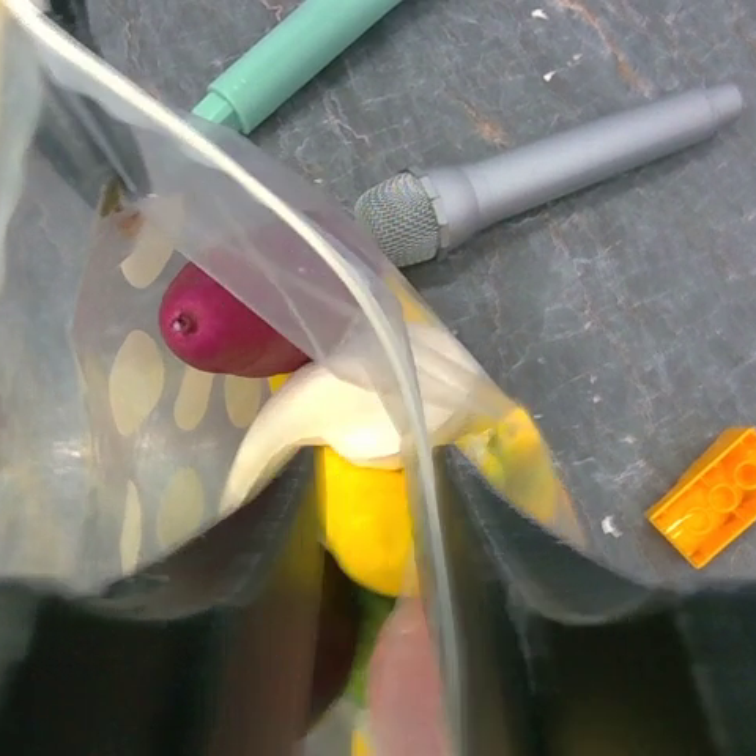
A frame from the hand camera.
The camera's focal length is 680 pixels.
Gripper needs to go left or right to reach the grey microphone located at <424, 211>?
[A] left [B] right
[B] right
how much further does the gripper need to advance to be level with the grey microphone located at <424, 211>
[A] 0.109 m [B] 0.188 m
[B] 0.188 m
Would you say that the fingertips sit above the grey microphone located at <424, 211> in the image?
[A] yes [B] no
[B] no
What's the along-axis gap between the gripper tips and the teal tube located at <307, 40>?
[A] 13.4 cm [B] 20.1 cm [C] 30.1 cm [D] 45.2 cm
[C] 30.1 cm
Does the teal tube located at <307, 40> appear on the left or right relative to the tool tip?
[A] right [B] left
[B] left
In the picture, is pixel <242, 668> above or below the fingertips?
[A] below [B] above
[A] below
